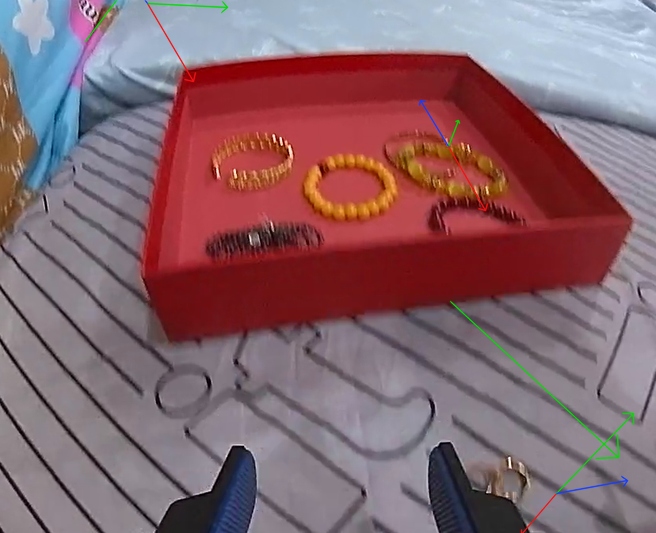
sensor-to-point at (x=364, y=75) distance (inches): 15.4
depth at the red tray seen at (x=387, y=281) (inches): 8.7
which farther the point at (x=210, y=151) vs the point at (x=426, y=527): point at (x=210, y=151)
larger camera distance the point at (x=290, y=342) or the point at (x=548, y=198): point at (x=548, y=198)
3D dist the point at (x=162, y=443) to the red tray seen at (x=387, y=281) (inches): 4.8
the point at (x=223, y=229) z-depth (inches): 11.2
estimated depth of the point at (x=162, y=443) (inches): 7.4
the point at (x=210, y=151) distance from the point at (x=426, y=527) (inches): 11.4
